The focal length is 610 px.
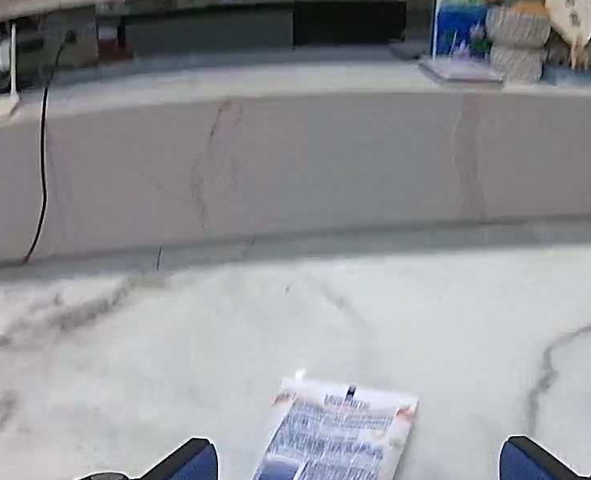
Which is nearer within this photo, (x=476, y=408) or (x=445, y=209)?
(x=476, y=408)

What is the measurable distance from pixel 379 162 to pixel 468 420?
3.107ft

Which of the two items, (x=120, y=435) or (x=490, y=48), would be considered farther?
(x=490, y=48)

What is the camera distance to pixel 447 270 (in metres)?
0.338

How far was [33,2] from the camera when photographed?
3.626 feet

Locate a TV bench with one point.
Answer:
(279,145)

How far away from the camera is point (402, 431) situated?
227mm

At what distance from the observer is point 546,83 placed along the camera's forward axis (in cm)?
111.2

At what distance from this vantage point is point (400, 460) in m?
0.215

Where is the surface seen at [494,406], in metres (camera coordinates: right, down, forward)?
(0.084, 0.070, 0.240)

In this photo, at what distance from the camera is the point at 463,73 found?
109.7 cm

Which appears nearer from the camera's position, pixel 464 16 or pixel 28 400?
pixel 28 400

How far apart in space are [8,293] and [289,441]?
20.6cm

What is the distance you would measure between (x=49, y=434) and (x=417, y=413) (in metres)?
0.157

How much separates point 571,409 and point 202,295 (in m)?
0.196

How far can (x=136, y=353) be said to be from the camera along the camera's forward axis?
11.04 inches

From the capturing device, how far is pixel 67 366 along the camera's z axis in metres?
0.271

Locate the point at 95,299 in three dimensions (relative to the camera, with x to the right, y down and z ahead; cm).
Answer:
(-11.2, 3.1, 32.3)
